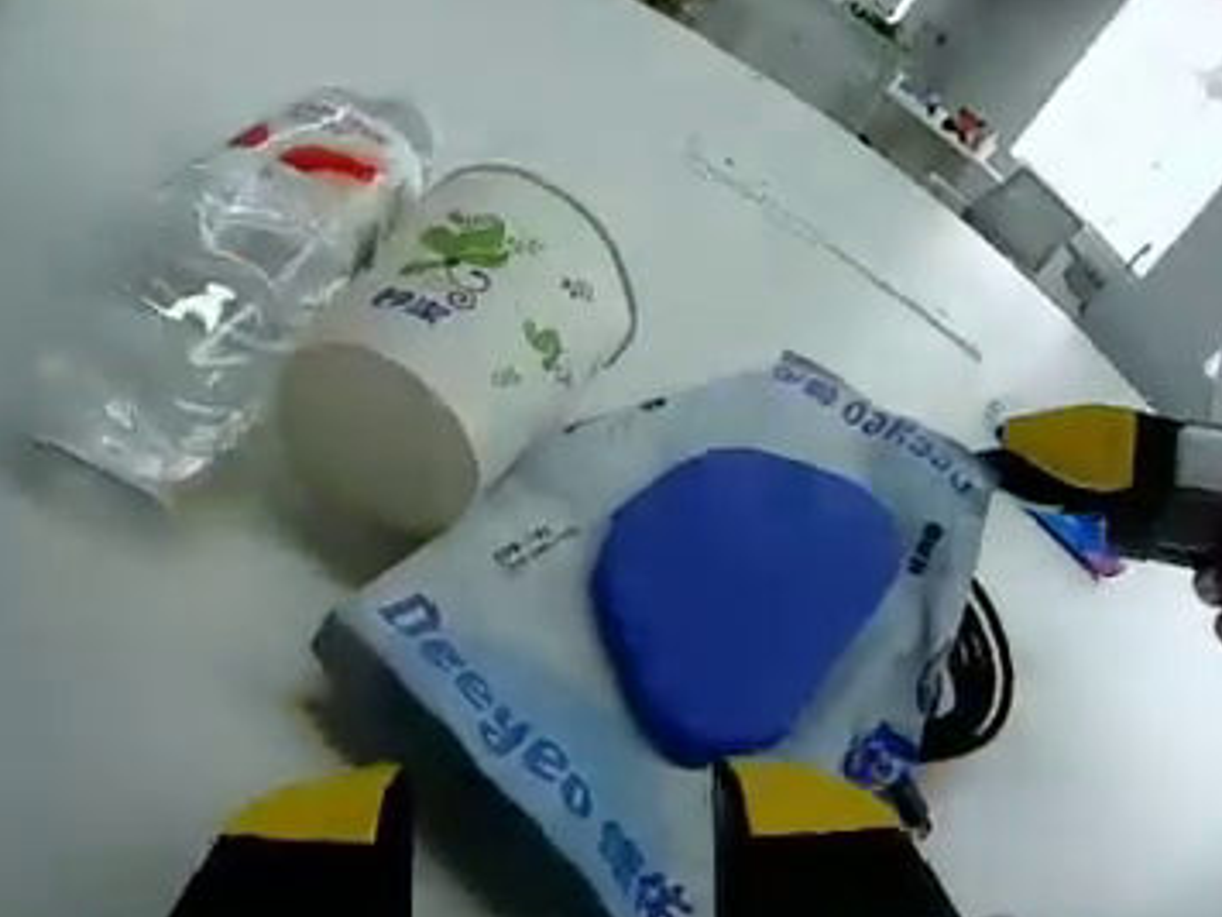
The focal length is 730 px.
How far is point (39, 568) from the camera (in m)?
0.123
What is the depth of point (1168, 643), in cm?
40.5
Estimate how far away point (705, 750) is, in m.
0.151
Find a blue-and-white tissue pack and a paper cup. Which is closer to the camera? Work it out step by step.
Blue-and-white tissue pack: pixel (698, 616), depth ≈ 17.3 cm
Paper cup: pixel (458, 341), depth ≈ 14.8 cm
Comparison: 14.8 < 17.3
Closer: paper cup
